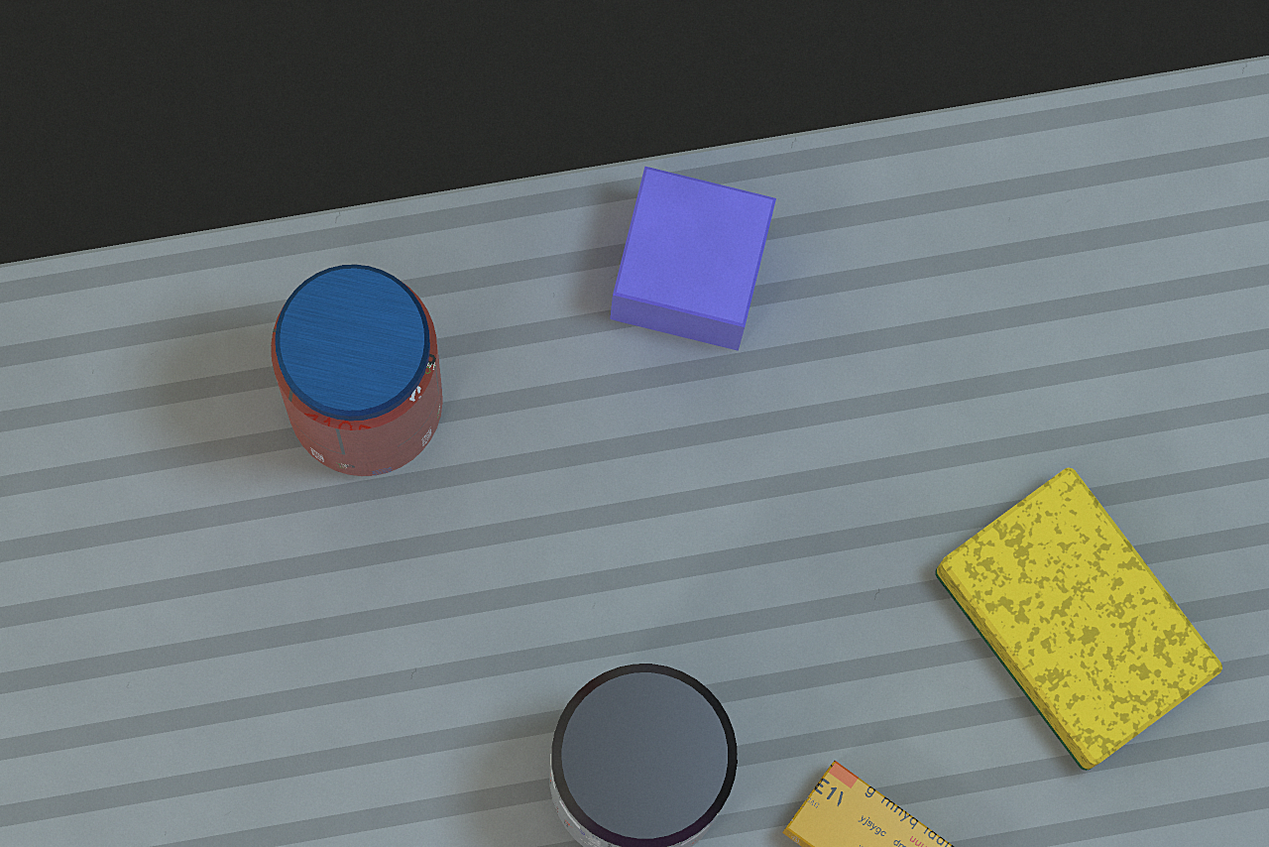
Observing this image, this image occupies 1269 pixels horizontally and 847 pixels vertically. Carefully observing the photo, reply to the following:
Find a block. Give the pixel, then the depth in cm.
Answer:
[691,258], 179.5 cm

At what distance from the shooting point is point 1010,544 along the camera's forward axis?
1801mm

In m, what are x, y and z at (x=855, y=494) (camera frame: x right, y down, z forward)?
(0.094, 0.030, 1.837)

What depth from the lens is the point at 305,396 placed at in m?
1.691

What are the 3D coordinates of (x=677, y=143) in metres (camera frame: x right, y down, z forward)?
(0.027, -0.175, 2.695)

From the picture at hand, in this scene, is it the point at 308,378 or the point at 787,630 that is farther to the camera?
the point at 787,630

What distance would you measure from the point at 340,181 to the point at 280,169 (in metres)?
0.039

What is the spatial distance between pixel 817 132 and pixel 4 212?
0.939 meters

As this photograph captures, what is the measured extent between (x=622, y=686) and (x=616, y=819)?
0.053 meters

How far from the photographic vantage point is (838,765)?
1791 millimetres

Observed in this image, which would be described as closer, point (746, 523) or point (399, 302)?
point (399, 302)

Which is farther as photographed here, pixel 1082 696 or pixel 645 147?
pixel 645 147

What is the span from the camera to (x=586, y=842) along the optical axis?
1.771 meters

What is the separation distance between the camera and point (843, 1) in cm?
271.2

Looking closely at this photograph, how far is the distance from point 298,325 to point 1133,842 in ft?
1.385

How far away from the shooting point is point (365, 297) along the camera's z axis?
1697 millimetres

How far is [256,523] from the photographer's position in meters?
1.829

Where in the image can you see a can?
(641, 759)

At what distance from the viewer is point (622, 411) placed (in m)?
1.841
